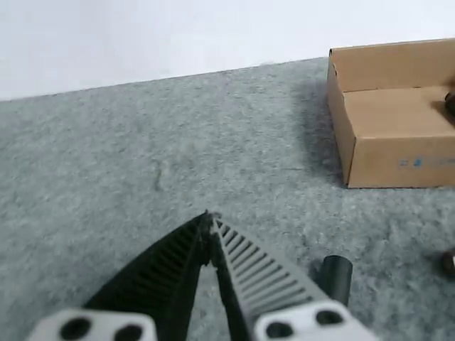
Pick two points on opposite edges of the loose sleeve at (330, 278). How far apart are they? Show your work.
True size ≈ 1.8 cm
Opposite edges: (319, 277), (350, 282)
Size in pixels = √((350 - 319)² + (282 - 277)²) = 31 px
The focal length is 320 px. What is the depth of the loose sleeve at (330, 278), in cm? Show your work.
Depth = focal length · true size / size in pixels = 320 · 1.8 / 31 = 18.6 cm
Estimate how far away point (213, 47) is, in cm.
42.2
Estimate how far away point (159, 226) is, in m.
0.253
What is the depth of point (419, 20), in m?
0.399
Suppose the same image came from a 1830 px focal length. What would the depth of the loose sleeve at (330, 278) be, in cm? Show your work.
Depth = focal length · true size / size in pixels = 1830 · 1.8 / 31 = 106.3 cm
